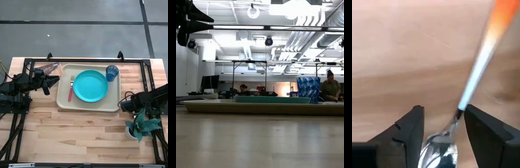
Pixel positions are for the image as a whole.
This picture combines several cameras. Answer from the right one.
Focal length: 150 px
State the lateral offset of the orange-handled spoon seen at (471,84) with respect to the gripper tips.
17 mm right
